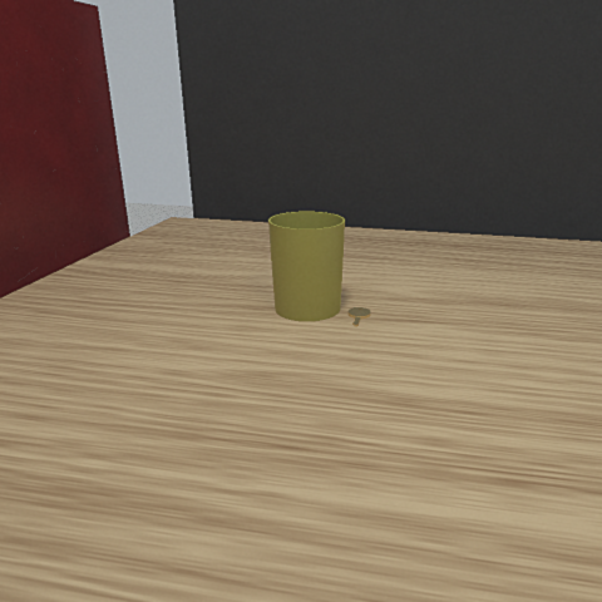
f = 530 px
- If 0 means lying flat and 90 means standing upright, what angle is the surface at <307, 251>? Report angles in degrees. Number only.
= 88
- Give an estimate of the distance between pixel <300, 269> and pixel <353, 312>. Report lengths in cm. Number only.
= 8
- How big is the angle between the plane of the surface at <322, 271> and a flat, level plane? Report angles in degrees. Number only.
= 88
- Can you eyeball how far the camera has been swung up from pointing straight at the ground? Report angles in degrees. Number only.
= 68
